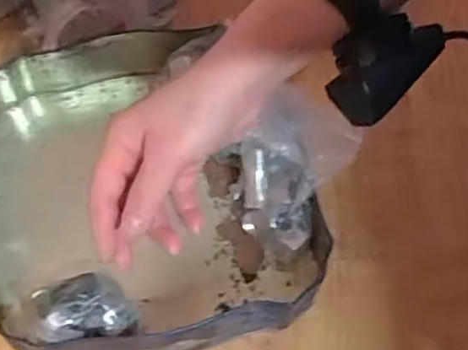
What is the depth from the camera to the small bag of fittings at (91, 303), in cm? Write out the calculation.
Edge pixels: (36, 318), (135, 308)
True size across the view ≈ 7.0 cm
Size in pixels = √((135 − 36)² + (318 − 308)²) = 100 px
Focal length ≈ 660 px
Distance from the camera = focal length × true size ÷ size in pixels = 660 × 7.0 ÷ 100 = 46.2 cm
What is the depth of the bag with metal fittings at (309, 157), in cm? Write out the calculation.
Edge pixels: (324, 107), (248, 232)
True size across the view ≈ 10.7 cm
Size in pixels = √((324 − 248)² + (232 − 107)²) = 146 px
Distance from the camera = focal length × true size ÷ size in pixels = 660 × 10.7 ÷ 146 = 48.4 cm
